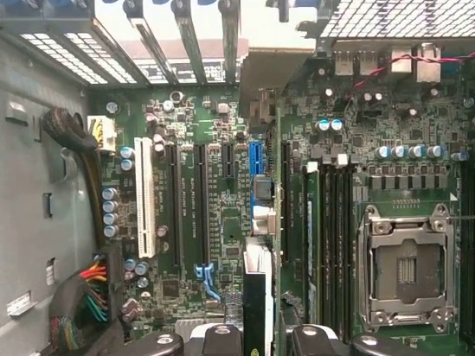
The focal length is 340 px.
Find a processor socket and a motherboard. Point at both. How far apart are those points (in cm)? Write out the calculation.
Processor socket: pixel (405, 252), depth ~ 26.1 cm
Motherboard: pixel (376, 174), depth ~ 25.9 cm
Offset in the image plane ~ 6.4 cm
Depth offset = 26.1 - 25.9 = 0.2 cm
Distance = sqrt(offset in the image plane**2 + depth offset**2) = sqrt(6.4**2 + 0.2**2) = 6.4 cm
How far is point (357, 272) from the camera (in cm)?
26.1
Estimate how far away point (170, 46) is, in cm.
18.2
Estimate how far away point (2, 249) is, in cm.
15.5
